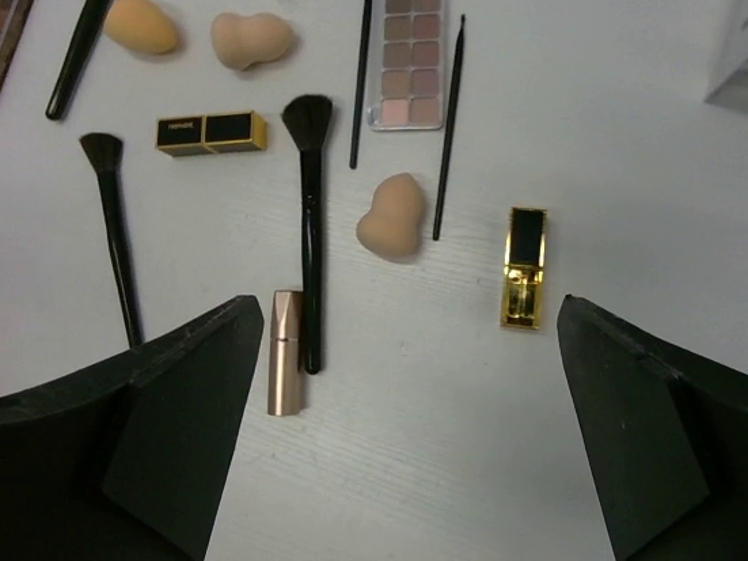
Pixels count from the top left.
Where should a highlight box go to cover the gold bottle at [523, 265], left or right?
Right.

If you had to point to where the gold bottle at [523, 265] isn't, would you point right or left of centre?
Left.

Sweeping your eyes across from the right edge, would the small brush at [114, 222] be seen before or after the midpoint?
After.

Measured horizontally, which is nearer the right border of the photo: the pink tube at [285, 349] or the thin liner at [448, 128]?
The thin liner.

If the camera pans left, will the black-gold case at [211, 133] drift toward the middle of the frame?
Yes.

